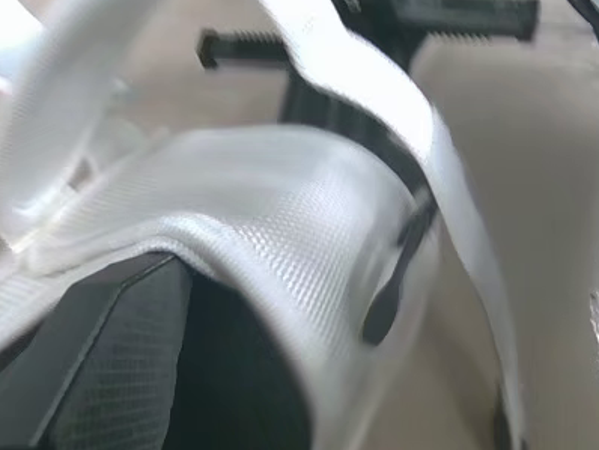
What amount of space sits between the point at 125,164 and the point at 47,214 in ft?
0.069

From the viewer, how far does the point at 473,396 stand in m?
0.180

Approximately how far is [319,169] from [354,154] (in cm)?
1.5

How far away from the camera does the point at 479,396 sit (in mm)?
180

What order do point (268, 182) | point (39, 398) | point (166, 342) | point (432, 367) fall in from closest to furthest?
1. point (39, 398)
2. point (166, 342)
3. point (268, 182)
4. point (432, 367)

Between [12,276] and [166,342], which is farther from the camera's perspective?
[12,276]

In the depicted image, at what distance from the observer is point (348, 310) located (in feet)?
0.372

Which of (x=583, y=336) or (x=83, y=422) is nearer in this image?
(x=83, y=422)

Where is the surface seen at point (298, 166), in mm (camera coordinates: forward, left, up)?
(131, 0, 13)

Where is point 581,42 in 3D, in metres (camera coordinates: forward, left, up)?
(0.396, -0.196, 0.127)

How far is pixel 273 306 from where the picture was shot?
99mm

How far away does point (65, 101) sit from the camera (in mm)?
133

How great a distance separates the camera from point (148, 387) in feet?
0.267

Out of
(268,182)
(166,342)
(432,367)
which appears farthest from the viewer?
(432,367)

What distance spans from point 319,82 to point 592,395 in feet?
0.473

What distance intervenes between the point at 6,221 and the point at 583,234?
0.713ft

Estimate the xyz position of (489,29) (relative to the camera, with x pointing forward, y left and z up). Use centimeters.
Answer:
(19.6, -6.5, 6.6)

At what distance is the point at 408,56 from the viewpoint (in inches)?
8.70

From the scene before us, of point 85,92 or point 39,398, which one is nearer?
point 39,398

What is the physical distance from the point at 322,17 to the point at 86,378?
0.245ft

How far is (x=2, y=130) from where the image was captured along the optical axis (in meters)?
0.125

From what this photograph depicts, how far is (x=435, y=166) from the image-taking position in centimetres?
11.5
